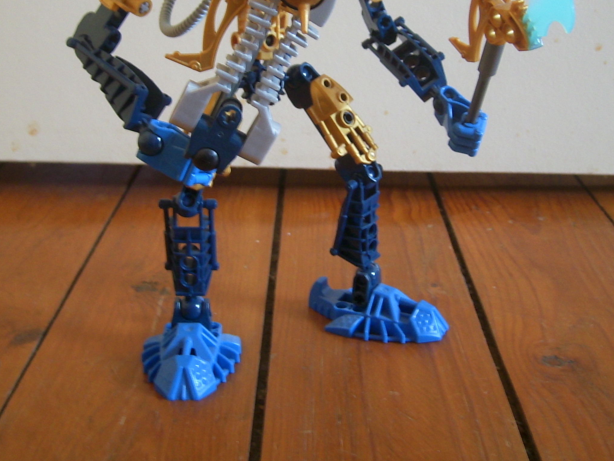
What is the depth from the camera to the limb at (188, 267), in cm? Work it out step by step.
Edge pixels: (187, 187), (191, 322)
True size across the line of sight ≈ 6.0 cm
Size in the image = √((191 − 187)² + (322 − 187)²) = 135 px
Focal length ≈ 850 px
Depth = focal length × true size / size in the image = 850 × 6.0 / 135 = 37.8 cm
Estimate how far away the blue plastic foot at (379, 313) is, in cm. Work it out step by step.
Edge pixels: (308, 304), (445, 320)
True size across the line of sight ≈ 6.8 cm
Size in the image = √((445 − 308)² + (320 − 304)²) = 138 px
Depth = focal length × true size / size in the image = 850 × 6.8 / 138 = 41.9 cm
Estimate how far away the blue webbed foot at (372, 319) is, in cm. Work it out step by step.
Edge pixels: (308, 304), (445, 319)
True size across the line of sight ≈ 6.7 cm
Size in the image = √((445 − 308)² + (319 − 304)²) = 138 px
Depth = focal length × true size / size in the image = 850 × 6.7 / 138 = 41.3 cm
